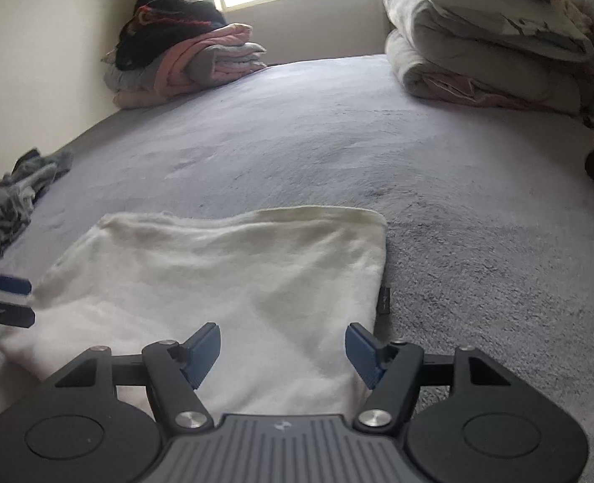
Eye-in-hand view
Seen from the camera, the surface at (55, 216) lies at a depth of 47.4cm.
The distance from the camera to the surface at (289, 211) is 27.9cm.
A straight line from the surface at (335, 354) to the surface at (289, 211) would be 14.2cm long.
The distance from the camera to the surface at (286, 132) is 53.0cm.
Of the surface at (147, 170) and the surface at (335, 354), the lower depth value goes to the surface at (335, 354).
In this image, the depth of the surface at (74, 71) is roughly 155.0cm.
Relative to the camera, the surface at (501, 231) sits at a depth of 24.1cm.
